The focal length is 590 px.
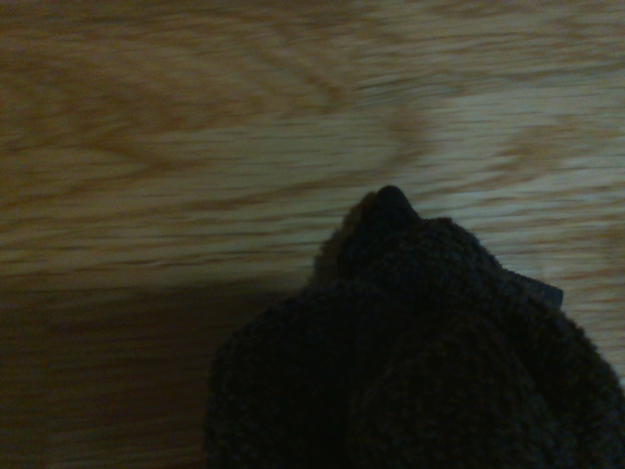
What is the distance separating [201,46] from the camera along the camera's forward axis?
177 mm

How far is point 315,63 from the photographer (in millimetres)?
179

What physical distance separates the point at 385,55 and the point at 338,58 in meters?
0.015

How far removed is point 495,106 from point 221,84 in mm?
83

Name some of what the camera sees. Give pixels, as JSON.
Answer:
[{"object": "cloth", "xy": [420, 361]}]

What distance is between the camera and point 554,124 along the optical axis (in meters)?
0.183

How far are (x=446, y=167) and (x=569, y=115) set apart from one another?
42 millimetres

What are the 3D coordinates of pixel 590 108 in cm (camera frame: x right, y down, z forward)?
(8.5, -3.7, 18.4)

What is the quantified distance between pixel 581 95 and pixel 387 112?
0.061 meters

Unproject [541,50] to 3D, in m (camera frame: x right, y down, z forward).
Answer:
(0.071, -0.056, 0.186)

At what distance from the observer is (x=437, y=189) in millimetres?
176

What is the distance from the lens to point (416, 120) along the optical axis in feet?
0.588

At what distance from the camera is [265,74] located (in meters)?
0.177

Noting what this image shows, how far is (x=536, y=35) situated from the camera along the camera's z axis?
18.7cm

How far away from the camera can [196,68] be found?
176mm
